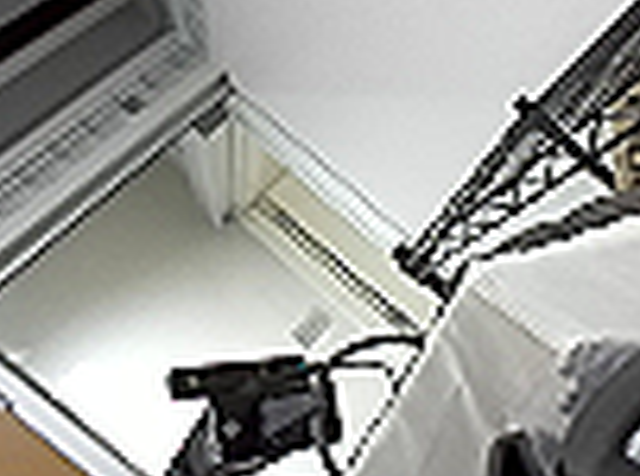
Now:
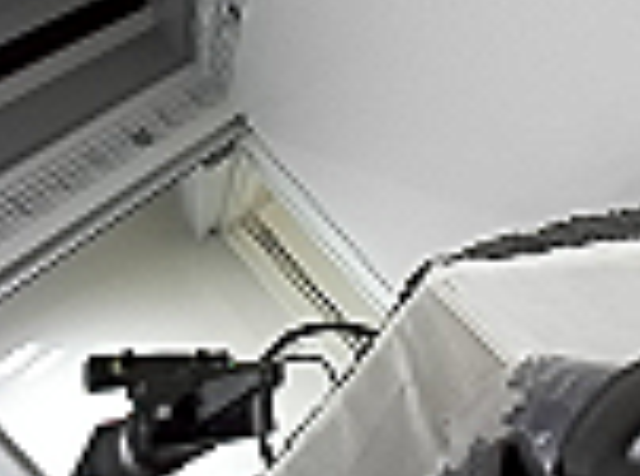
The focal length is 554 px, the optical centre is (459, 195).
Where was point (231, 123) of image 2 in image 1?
[215, 84]
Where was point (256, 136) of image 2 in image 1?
[242, 95]
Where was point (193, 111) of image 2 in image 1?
[176, 76]
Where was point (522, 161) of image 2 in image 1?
[464, 24]
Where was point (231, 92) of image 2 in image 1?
[210, 53]
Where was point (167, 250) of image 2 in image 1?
[189, 243]
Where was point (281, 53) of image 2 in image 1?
out of view
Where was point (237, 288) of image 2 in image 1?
[261, 271]
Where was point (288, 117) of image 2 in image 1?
[262, 60]
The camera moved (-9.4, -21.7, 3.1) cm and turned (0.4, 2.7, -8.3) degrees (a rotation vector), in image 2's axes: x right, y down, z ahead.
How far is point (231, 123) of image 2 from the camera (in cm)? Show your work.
Match in image 1: (215, 84)
Lens distortion: small
Without the rotation = (215, 84) rotated by (-0.4, -2.7, 8.3) degrees = (203, 49)
Parallax in y = 49 - 123 = -74 px
Pixels from centre = 49 - 195 = -146 px
Depth = (focal length · move down - pixels from centre · move ahead) / parallax = (554 · (-21.7) - (-146) · 3.1) / (-74) = (-12021.8 - (-452.6)) / (-74) = -11569.2 / (-74) = 156.3 cm
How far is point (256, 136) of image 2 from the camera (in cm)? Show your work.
Match in image 1: (242, 95)
Lens distortion: small
Without the rotation = (242, 95) rotated by (-0.4, -2.7, 8.3) degrees = (229, 64)
Parallax in y = 64 - 136 = -72 px
Pixels from centre = 64 - 195 = -131 px
Depth = (focal length · move down - pixels from centre · move ahead) / parallax = (554 · (-21.7) - (-131) · 3.1) / (-72) = (-12021.8 - (-406.1)) / (-72) = -11615.7 / (-72) = 161.3 cm
